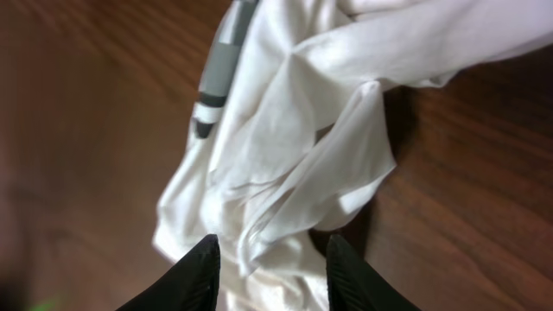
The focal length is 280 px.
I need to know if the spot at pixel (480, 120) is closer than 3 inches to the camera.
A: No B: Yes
A
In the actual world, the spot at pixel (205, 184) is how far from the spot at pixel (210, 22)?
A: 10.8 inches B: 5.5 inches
B
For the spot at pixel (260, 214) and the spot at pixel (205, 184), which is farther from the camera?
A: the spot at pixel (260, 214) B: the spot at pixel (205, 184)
B
